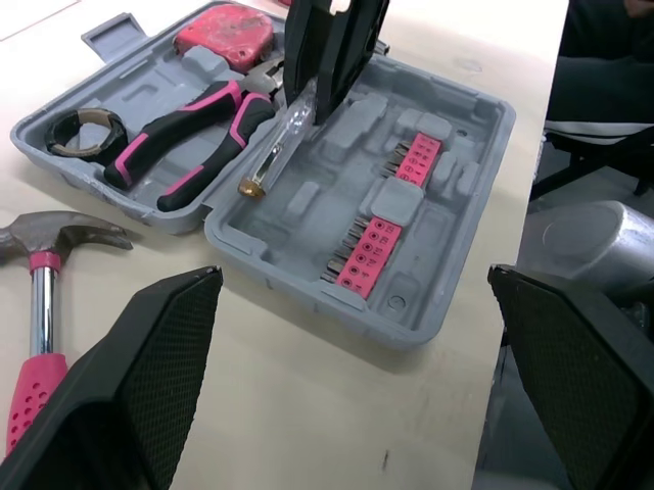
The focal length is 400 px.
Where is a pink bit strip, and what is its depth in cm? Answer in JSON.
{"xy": [364, 265], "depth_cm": 18.7}
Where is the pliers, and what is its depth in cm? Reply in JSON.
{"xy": [248, 96], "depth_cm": 24.9}
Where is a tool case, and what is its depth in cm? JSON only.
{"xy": [282, 237], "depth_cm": 20.0}
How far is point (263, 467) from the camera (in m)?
0.152
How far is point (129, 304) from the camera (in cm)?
7.1
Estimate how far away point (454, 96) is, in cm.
27.3
